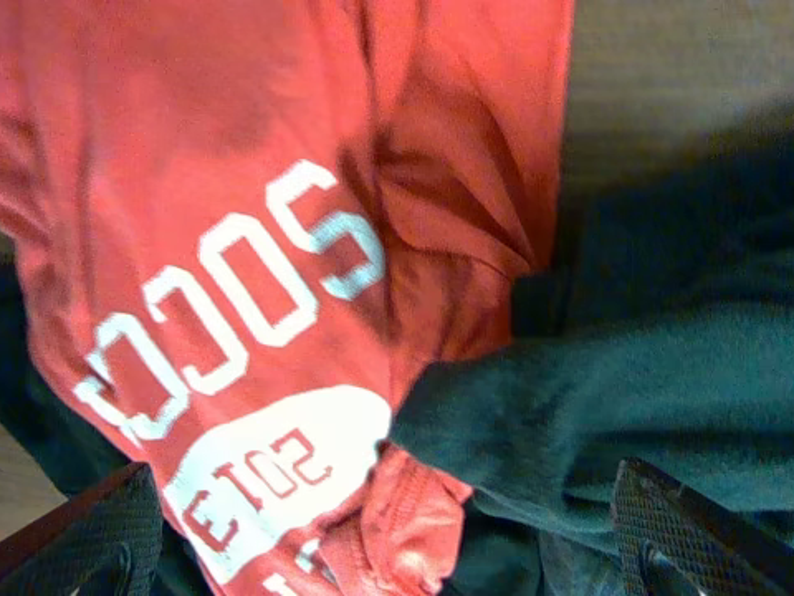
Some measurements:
1. Along the approach direction, how far must the gripper still advance to reach the red shirt at x=240, y=216? Round it. Don't use digits.
Twelve centimetres
2. As the gripper's camera sees it, which way, up or down, to aim at the red shirt at x=240, y=216?
Up
3. How should I move, left or right, to get my gripper in line with the red shirt at x=240, y=216?
Left
